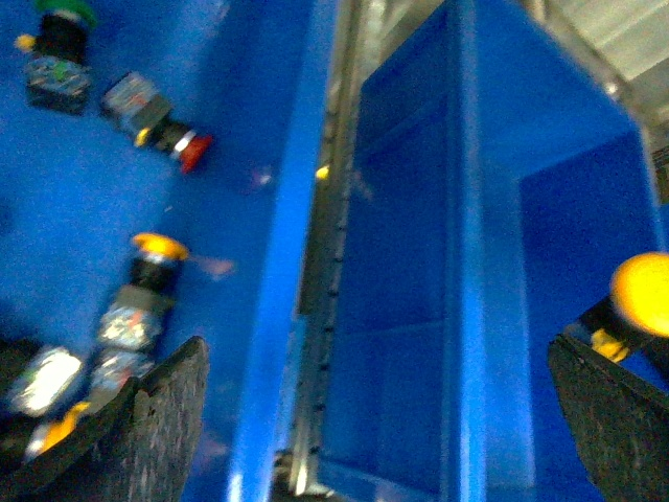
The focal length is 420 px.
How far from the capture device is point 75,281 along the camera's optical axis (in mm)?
273

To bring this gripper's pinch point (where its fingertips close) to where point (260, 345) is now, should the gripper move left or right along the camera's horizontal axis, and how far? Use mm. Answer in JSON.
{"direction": "left", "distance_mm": 38}

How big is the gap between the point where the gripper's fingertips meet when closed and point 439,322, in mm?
181

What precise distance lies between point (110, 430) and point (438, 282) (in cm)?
24.1

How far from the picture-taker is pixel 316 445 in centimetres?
38.0

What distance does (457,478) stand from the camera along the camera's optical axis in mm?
222

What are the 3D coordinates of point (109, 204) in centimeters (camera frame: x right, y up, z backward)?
(-16.2, 3.9, -30.0)

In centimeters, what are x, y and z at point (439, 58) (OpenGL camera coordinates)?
(9.2, 17.3, -35.9)

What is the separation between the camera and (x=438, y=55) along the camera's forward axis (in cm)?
36.2

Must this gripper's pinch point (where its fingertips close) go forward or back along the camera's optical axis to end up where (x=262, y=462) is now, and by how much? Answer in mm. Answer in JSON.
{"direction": "forward", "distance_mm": 53}

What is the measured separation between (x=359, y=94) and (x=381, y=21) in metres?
0.142

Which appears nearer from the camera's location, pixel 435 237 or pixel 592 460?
pixel 592 460

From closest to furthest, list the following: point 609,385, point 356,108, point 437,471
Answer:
point 609,385
point 437,471
point 356,108

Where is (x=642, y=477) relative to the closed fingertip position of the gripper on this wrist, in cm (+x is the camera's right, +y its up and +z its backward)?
(4.7, -1.8, 2.7)

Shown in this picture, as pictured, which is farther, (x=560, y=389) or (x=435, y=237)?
(x=435, y=237)

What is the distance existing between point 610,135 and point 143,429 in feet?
2.132

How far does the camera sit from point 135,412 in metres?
0.073

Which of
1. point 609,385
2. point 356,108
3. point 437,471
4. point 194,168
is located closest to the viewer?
point 609,385

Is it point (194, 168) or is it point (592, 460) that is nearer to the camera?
point (592, 460)

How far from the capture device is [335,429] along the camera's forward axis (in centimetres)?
35.9

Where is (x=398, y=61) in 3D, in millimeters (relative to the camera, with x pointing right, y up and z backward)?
(68, 204, -432)

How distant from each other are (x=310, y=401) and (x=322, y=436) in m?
0.036

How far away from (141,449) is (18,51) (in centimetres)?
33.9

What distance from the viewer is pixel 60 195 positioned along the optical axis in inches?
11.18

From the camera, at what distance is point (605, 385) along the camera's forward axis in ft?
0.269

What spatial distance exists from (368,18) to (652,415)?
23.26 inches

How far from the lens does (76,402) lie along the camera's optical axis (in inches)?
9.88
